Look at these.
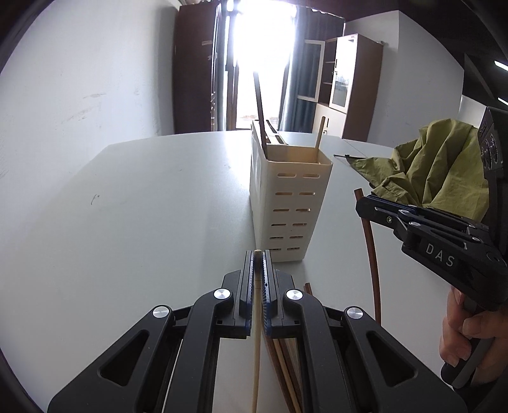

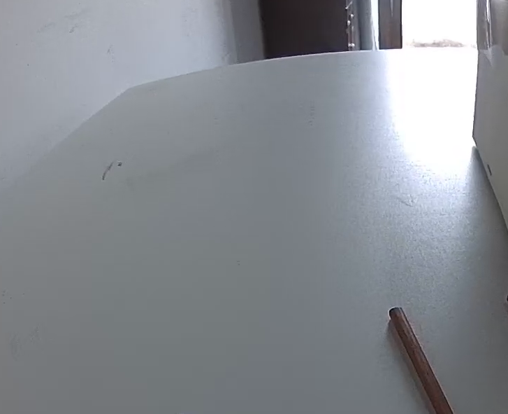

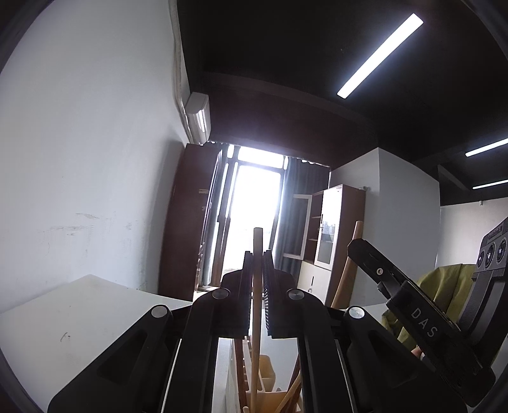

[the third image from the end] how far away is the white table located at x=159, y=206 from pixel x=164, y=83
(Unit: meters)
about 1.72 meters

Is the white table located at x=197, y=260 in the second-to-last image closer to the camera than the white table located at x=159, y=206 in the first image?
yes

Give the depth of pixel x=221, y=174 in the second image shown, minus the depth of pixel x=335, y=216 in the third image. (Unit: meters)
-1.84 meters

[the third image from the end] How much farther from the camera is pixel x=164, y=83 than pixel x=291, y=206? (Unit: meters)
about 1.19 meters

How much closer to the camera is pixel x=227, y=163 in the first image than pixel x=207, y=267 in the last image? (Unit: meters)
2.40 meters

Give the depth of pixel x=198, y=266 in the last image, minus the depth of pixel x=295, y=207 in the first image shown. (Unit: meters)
1.95 meters

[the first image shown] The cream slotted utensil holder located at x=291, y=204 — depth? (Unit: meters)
about 0.22 meters

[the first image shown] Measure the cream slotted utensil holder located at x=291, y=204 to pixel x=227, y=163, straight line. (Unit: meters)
about 0.37 meters

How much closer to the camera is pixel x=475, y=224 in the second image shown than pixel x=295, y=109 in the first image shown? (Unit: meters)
2.51 meters

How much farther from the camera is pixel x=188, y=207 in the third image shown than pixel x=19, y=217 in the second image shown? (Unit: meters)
1.59 meters

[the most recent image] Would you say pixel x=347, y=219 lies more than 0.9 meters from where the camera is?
yes

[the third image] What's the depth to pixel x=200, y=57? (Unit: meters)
about 1.58 meters

